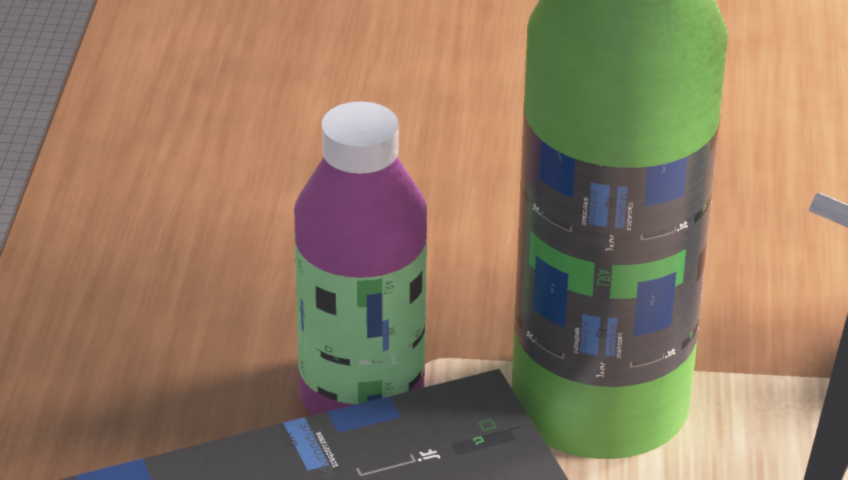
If you measured from the camera, would the bottle at pixel (360, 266) or the point at (713, 247) be closer? Answer in a sentence.
Answer: In this photo, of the bottle at pixel (360, 266) and the point at (713, 247), the one closer to the camera is the bottle at pixel (360, 266).
Estimate how far from the lens the point at (379, 114) is. No need to be exact. Answer in a sentence.
Answer: The point at (379, 114) is at a depth of 98cm.
How far does the point at (640, 273) lie from the point of view of this shot? No need to be exact. Answer in a sentence.
Answer: The camera depth at the point at (640, 273) is 97cm.
